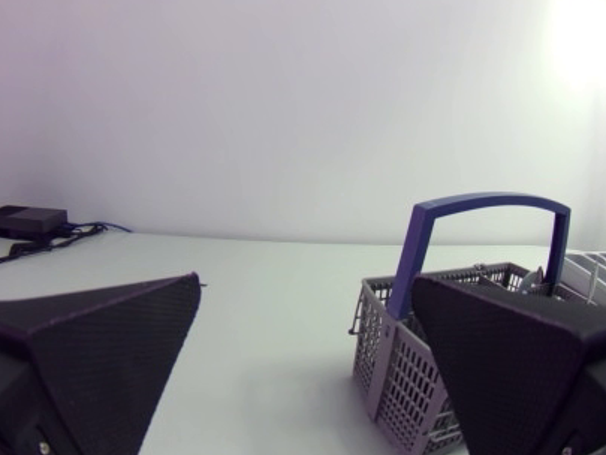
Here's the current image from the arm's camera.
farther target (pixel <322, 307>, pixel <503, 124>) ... pixel <503, 124>
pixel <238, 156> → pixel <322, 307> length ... 41.8 centimetres
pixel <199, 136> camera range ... 73.8 centimetres
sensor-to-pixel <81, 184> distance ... 74.4 centimetres
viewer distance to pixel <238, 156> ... 75.7 centimetres
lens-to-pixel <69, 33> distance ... 62.8 centimetres
